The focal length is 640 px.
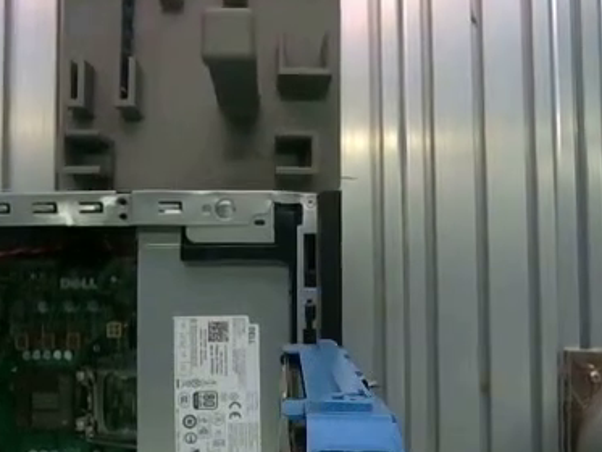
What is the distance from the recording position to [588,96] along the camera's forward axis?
19.75 inches

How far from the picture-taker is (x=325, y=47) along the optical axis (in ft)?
1.526

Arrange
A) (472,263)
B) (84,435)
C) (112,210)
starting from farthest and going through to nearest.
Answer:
(472,263) → (84,435) → (112,210)

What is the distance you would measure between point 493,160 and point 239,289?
26.1cm

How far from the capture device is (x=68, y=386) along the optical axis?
1.477ft

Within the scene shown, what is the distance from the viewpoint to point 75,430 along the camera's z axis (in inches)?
17.66

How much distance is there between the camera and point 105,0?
484 millimetres

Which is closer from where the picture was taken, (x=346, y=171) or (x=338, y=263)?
(x=338, y=263)

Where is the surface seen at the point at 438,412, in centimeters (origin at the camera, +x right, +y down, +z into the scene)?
(10.4, 14.1, 47.9)

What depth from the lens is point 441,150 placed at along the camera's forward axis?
1.618ft

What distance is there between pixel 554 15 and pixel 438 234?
0.198m

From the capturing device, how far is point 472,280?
1.595 feet

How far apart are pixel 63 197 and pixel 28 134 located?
20.4cm

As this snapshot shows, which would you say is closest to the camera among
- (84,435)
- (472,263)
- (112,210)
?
(112,210)

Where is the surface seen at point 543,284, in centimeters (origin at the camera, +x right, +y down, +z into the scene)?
(18.5, 4.5, 48.8)

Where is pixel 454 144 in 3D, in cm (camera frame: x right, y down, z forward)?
(11.7, -6.2, 49.4)

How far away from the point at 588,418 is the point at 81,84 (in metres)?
0.441

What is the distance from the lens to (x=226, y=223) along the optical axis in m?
0.312

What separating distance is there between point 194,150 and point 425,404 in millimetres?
257

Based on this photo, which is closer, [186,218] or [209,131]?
[186,218]

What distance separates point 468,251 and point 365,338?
0.103 metres

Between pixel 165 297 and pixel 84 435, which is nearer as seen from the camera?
pixel 165 297

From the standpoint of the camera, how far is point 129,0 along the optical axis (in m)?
0.481
